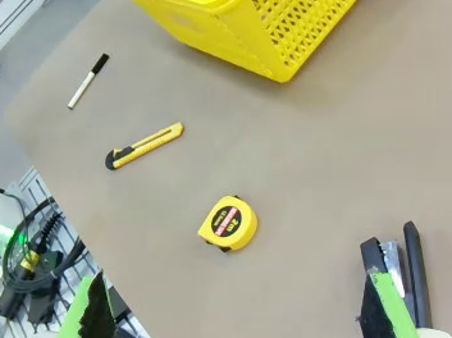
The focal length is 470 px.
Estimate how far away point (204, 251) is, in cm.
54.2
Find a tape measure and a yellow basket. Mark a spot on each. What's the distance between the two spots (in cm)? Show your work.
Tape measure: pixel (228, 227), depth ≈ 51.6 cm
Yellow basket: pixel (269, 19), depth ≈ 53.4 cm
Difference in the image plane ≈ 24.4 cm
Depth difference = 53.4 - 51.6 = 1.8 cm
Total distance = sqrt(difference in the image plane^2 + depth difference^2) = sqrt(24.4^2 + 1.8^2) = 24.5 cm
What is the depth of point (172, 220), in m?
0.594
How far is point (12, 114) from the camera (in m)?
1.032
